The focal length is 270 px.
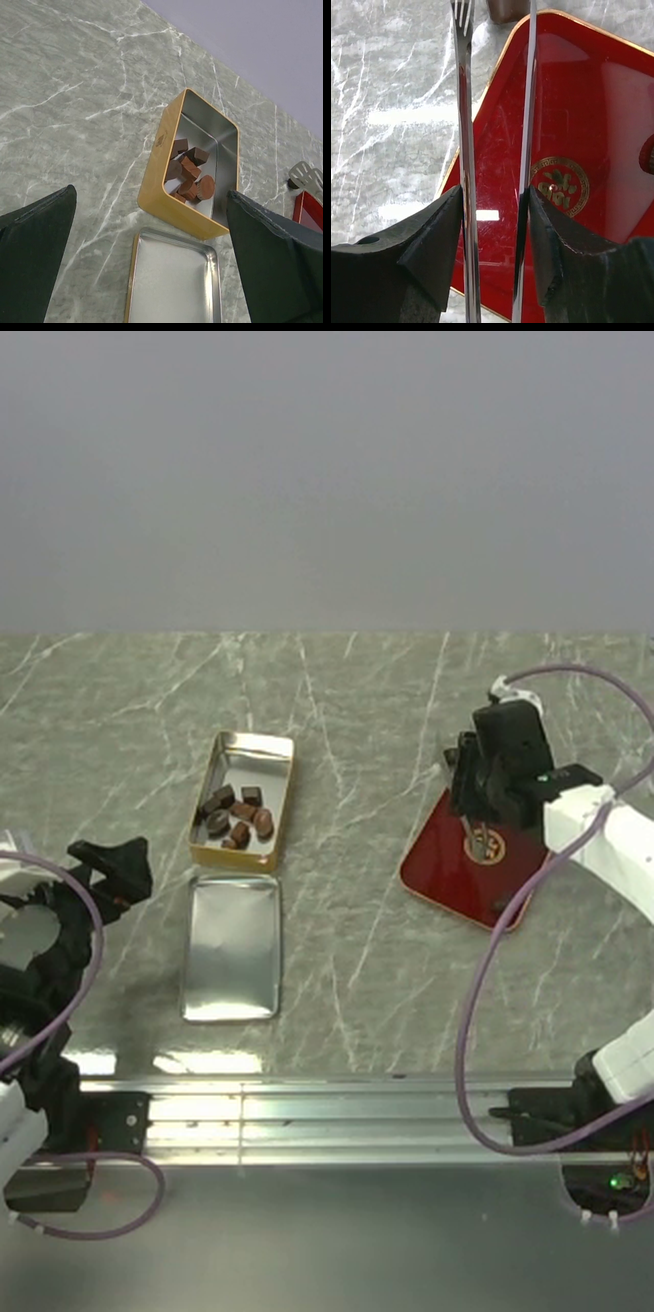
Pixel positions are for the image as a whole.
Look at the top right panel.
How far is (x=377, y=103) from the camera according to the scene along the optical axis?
245 mm

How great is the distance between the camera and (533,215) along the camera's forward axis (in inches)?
4.44

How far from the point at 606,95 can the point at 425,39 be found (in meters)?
0.158

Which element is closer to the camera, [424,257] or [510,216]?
[424,257]

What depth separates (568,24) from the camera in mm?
190

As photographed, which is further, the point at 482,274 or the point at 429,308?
the point at 482,274

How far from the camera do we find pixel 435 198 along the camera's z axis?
0.246m

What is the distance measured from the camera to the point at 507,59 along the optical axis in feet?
0.654

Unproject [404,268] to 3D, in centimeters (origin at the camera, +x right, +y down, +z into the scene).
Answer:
(-2.2, 2.6, 6.6)

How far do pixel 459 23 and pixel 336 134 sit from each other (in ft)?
0.580

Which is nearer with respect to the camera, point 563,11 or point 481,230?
point 563,11

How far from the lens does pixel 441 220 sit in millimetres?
101

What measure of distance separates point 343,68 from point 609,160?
0.250m

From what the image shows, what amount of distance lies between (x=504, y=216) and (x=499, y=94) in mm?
105

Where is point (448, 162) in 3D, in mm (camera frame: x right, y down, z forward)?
(-39, 1, 240)

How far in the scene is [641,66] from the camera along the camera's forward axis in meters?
0.190

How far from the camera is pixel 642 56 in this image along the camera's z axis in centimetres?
18.2

